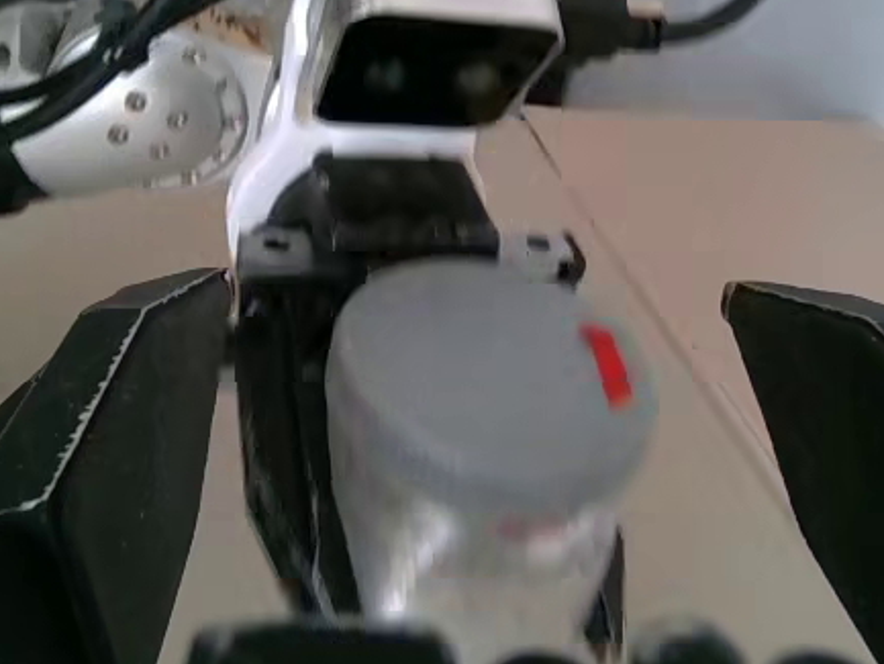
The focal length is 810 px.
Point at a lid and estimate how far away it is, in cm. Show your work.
Pixel: (478, 383)
Opposite edges: (332, 343), (646, 433)
Apparent size = √((646 - 332)² + (433 - 343)²) = 327 px
Real size ≈ 4.4 cm
Distance from the camera = focal length × real size / apparent size = 810 × 4.4 / 327 = 10.9 cm
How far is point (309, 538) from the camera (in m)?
0.118
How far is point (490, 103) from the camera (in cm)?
16.3
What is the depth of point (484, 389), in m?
0.108
